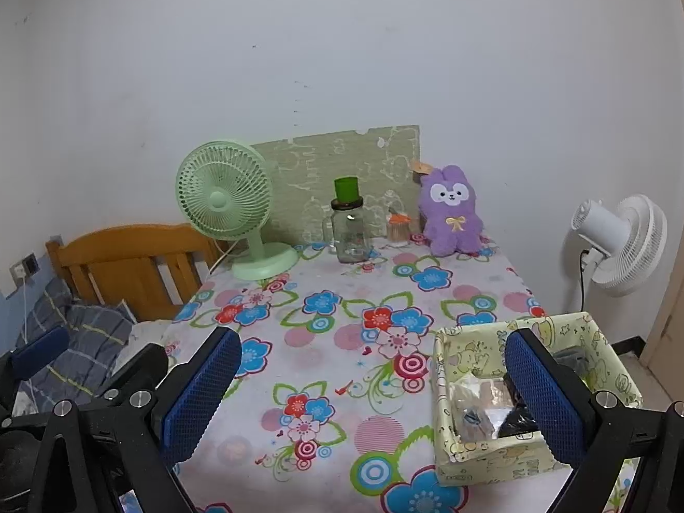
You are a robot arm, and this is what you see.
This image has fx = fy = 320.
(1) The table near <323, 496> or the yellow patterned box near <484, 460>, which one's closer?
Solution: The yellow patterned box, I think.
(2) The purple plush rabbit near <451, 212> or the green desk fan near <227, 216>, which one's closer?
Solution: The green desk fan, I think.
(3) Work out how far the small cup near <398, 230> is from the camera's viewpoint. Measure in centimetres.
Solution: I'd estimate 75.3 cm.
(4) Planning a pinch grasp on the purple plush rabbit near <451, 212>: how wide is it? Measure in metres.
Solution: Maybe 0.124 m.
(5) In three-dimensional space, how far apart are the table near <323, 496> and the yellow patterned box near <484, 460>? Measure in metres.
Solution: It comes to 0.167 m.
